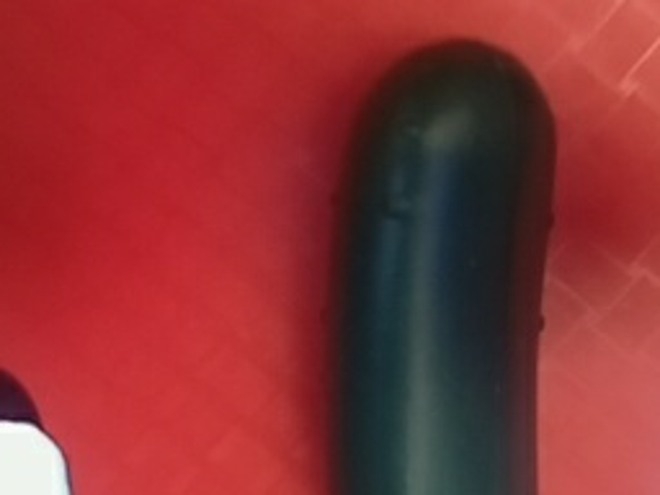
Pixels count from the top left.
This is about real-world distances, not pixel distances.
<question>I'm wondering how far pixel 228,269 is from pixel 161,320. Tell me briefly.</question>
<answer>Roughly 0.5 inches in a straight line.</answer>
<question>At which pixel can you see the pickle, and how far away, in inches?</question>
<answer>449,359, 4.3 inches</answer>
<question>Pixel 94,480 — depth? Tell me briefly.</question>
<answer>Looks like 5.2 inches.</answer>
